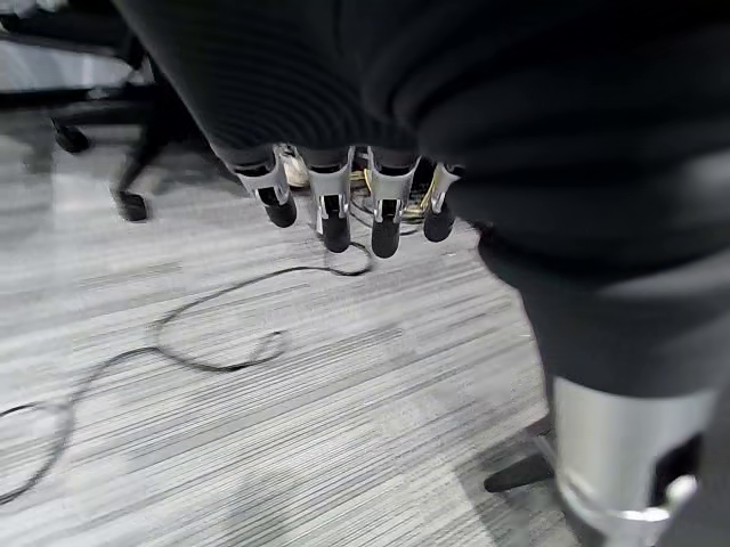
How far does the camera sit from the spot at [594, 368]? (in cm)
Somewhere near 6.4 cm.
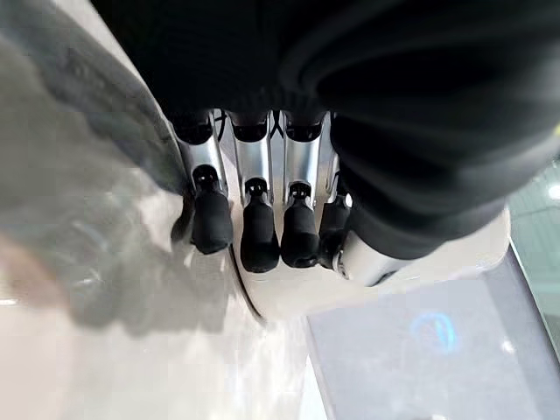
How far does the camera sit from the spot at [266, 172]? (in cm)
Somewhere near 13.8 cm.
